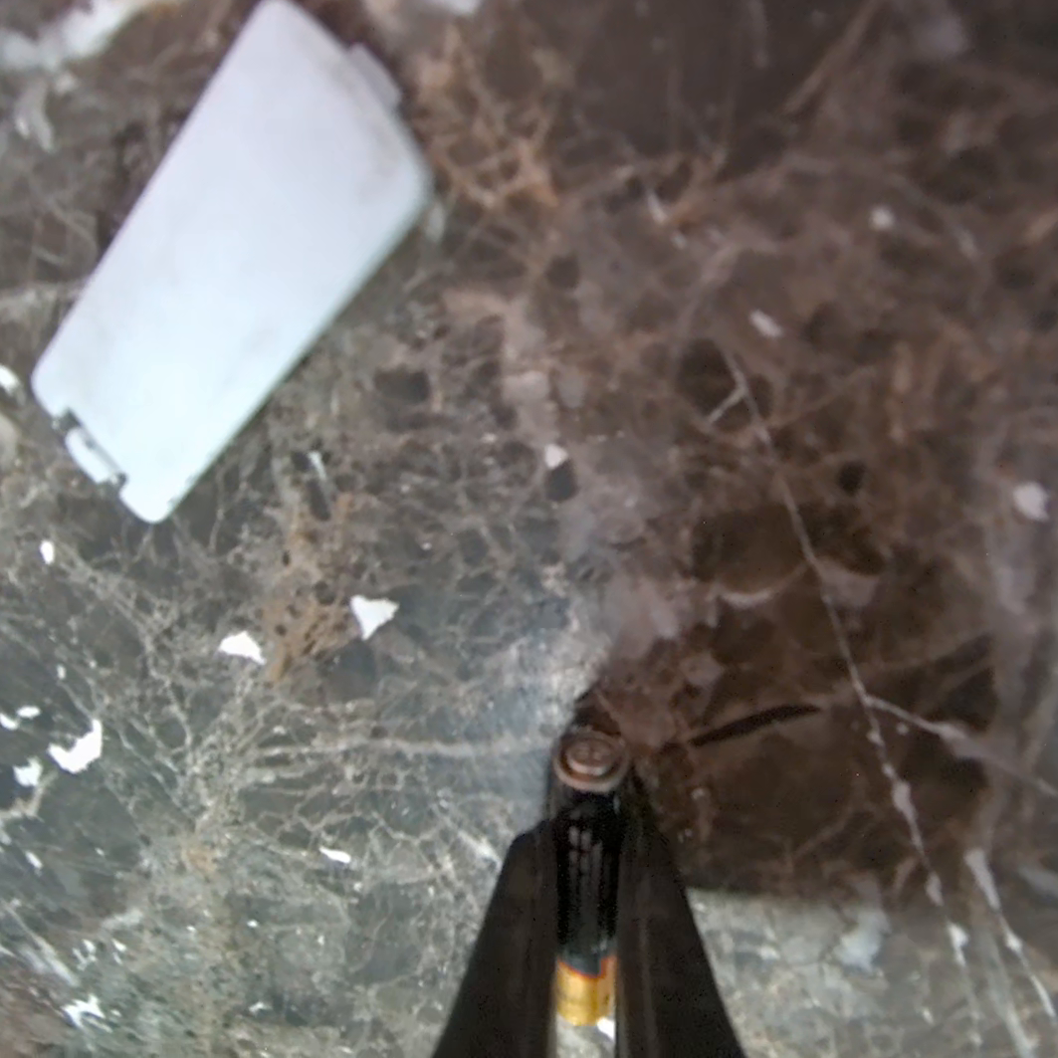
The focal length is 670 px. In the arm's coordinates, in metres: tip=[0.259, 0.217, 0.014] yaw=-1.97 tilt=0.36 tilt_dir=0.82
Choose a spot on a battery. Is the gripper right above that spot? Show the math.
Battery: at (592, 756)
Where the gripper would land: (586, 835)
Gap right in the picture ≈ 0.002 m
Gap up in the picture ≈ 0.016 m
Picture right, in the arm's axes = (cos(yaw), sin(yaw)) = (cos(-1.97), sin(-1.97)) = (-0.389, -0.921)
Picture up, in the arm's axes = (-sin(yaw), cos(yaw)) = (0.921, -0.389)
Move = gap right × picture right + gap up × picture up = 0.002 × (-0.389, -0.921) + 0.016 × (0.921, -0.389) = (0.014, -0.008) m
Goal = tip + move = (0.259, 0.217) + (0.014, -0.008) = (0.273, 0.209) m
Length of the move = √(0.014² + (-0.008)²) = 0.016 m
Lined up (within 0.02 m)? 0.016 < 0.02, so yes
